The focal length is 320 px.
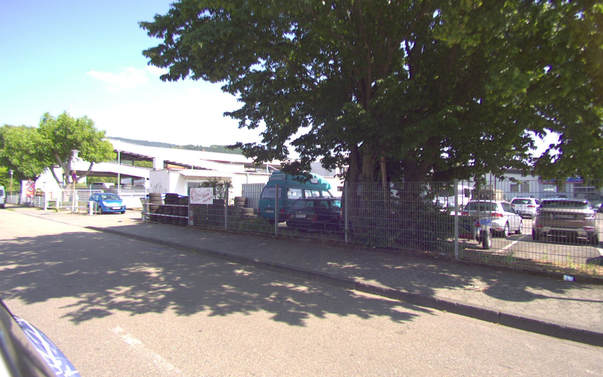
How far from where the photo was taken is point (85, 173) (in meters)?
43.4

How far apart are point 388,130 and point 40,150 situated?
37631mm

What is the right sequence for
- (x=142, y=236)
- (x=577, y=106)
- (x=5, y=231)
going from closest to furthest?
(x=577, y=106) < (x=142, y=236) < (x=5, y=231)

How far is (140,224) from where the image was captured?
14239 mm

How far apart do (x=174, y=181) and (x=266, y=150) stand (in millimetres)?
16473

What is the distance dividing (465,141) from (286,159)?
593 cm

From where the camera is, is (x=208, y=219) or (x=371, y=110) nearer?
(x=371, y=110)

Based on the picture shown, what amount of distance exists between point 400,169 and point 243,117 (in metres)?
5.01

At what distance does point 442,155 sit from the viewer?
727 cm

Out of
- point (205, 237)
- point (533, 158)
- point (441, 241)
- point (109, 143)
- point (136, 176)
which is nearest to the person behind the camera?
point (533, 158)

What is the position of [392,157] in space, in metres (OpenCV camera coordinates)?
(2.42, -0.79, 8.49)

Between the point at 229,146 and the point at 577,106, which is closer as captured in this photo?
the point at 577,106

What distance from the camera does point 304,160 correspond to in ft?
43.8

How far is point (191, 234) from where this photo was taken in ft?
35.4

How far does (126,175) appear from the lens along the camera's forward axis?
4634 centimetres

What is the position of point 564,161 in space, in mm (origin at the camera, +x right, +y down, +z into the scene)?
(4486, -442, 5482)

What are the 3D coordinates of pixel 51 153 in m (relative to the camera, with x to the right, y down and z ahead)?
(-25.68, -3.48, 32.43)

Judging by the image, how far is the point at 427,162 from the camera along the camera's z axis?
821 cm

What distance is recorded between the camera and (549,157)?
575 cm

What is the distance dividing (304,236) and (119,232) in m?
7.42

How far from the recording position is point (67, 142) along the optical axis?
32.4m

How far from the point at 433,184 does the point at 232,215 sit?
26.7 feet

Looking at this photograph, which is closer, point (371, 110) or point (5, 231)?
point (371, 110)
